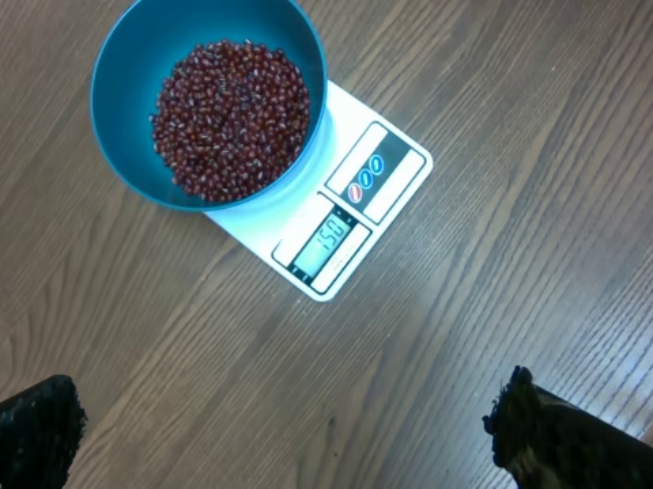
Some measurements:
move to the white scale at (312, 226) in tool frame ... Right by 1.2 cm; down by 7.4 cm; forward by 26.4 cm.
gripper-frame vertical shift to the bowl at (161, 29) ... Up by 7.3 cm.
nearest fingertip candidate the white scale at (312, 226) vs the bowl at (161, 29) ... The white scale.
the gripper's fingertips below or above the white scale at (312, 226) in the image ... Below.
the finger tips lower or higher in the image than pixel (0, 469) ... Higher.
